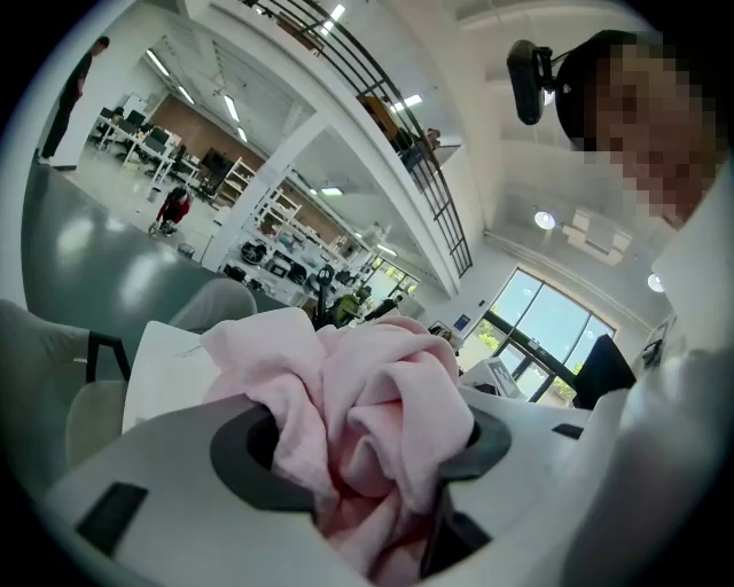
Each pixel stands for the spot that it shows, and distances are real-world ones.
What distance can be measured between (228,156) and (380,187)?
6.130 metres

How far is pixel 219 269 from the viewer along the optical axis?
1.909m

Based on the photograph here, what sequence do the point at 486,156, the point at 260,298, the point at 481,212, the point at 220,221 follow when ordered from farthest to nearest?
the point at 481,212
the point at 220,221
the point at 486,156
the point at 260,298

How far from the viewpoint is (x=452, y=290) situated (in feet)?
16.587

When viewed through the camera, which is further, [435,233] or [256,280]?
[435,233]

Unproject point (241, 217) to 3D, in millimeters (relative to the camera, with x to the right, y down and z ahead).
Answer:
(-1483, -937, 1721)

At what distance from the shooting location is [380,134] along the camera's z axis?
1842 millimetres

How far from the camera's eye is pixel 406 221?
2938 mm

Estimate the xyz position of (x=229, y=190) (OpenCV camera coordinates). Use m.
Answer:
(-4.798, -3.713, 4.683)

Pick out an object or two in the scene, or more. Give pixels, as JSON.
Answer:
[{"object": "cloth", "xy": [368, 419]}]

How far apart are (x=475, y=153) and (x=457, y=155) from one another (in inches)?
25.16

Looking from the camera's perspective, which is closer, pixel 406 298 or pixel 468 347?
pixel 468 347

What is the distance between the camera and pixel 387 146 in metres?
1.968

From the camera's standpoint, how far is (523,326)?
3860 mm

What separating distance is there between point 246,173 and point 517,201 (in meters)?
8.699

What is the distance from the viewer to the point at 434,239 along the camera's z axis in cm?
344.1

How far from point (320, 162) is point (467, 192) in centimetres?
360.5

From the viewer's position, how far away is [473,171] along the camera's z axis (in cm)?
343.7
